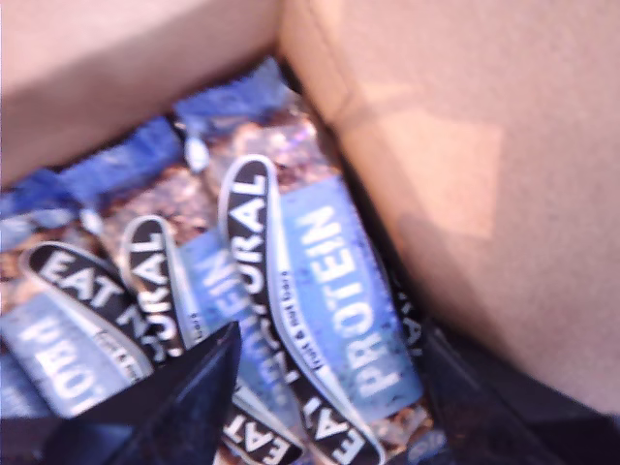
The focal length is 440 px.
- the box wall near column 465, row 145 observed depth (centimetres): 8.7
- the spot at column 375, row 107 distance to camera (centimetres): 9.5
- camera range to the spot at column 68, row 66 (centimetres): 8.7
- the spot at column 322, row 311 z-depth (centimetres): 12.0
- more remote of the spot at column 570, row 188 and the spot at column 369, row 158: spot at column 369, row 158
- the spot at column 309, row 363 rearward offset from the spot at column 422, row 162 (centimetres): 2.5
